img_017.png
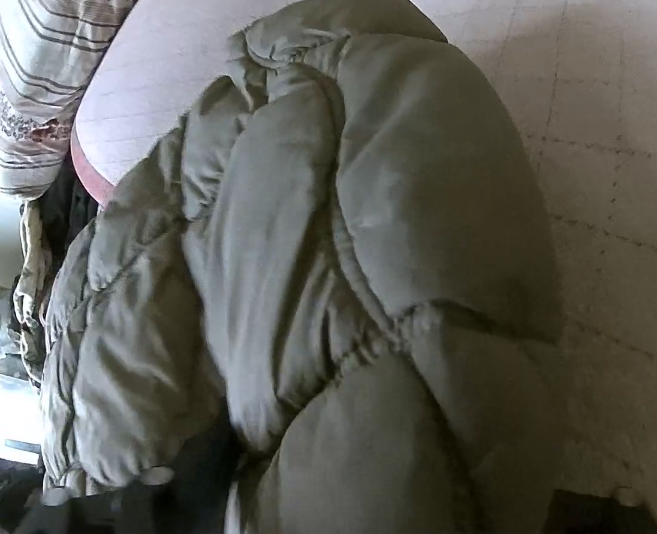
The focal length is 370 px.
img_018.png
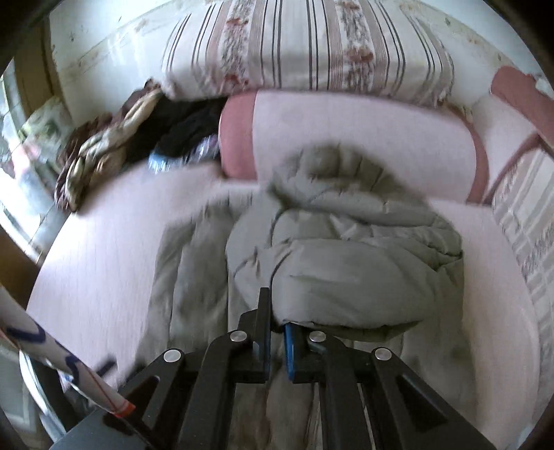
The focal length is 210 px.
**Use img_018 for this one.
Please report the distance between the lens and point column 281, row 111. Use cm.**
42.9 centimetres

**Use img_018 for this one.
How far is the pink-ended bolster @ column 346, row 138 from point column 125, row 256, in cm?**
55.0 centimetres

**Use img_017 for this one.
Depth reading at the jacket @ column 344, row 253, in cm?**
8.5 centimetres

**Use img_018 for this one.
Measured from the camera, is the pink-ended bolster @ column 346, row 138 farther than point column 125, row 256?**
Yes

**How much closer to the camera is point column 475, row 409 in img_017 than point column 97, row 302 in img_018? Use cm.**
23.8 centimetres

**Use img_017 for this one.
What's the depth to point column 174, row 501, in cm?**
6.3 centimetres

